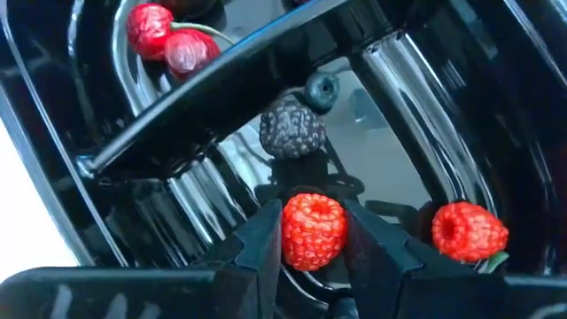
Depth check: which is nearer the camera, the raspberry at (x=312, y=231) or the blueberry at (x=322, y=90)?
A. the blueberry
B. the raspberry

B. the raspberry

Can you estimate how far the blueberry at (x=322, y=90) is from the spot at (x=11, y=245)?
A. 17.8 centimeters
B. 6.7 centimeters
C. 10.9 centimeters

A. 17.8 centimeters

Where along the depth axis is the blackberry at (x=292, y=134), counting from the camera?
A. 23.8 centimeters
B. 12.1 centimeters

B. 12.1 centimeters

